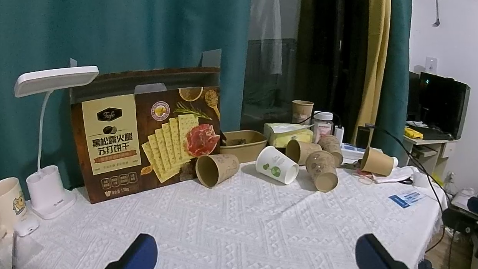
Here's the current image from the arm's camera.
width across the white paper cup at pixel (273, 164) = 6.1cm.
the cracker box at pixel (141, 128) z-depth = 43.6cm.
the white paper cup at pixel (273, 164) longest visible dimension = 10.4cm.
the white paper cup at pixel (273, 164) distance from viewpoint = 54.1cm.
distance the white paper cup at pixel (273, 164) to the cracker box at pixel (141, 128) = 30.1cm.
